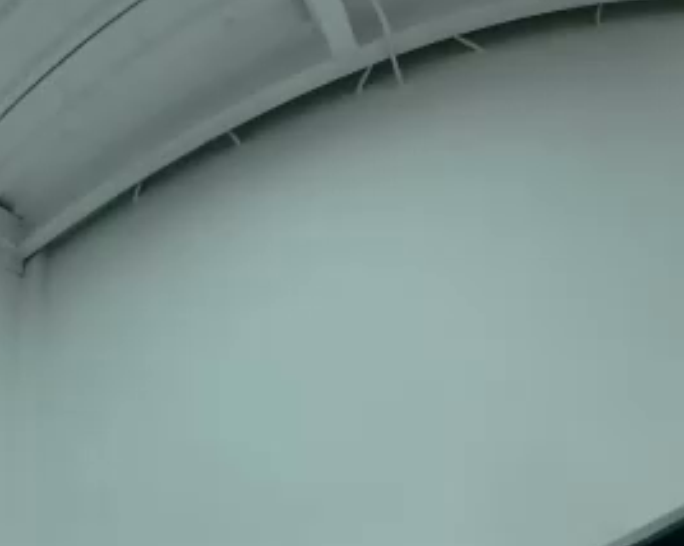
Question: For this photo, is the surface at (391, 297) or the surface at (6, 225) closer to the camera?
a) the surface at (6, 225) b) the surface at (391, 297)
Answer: b)

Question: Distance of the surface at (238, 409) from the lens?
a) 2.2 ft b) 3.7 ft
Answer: b)

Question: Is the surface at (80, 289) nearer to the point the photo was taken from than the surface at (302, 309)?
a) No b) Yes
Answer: a)

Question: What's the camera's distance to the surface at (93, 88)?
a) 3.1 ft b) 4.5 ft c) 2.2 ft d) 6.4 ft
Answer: b)

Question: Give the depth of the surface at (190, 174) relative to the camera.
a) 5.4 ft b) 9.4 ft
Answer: a)

